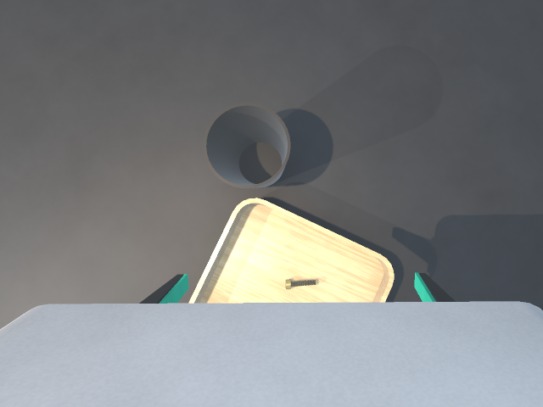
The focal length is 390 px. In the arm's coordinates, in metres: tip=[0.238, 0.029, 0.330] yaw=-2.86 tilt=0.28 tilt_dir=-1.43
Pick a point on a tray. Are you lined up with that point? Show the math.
Tray: at (292, 254)
Going straight down, the gripper lands at: (305, 246)
Gap right in the picture ≈ -0.016 m
Gap up in the picture ≈ -0.011 m
Picture right, in the arm's axes = (cos(yaw), sin(yaw)) = (cos(-2.86), sin(-2.86)) = (-0.961, -0.278)
Picture up, in the arm's axes = (-sin(yaw), cos(yaw)) = (0.278, -0.961)
Move = gap right × picture right + gap up × picture up = -0.016 × (-0.961, -0.278) + (-0.011) × (0.278, -0.961) = (0.012, 0.015) m
Target = tip + move = (0.238, 0.029) + (0.012, 0.015) = (0.250, 0.044) m
Distance to move = √(0.012² + 0.015²) = 0.019 m
Lined up (within 0.02 m)? 0.019 < 0.02, so yes
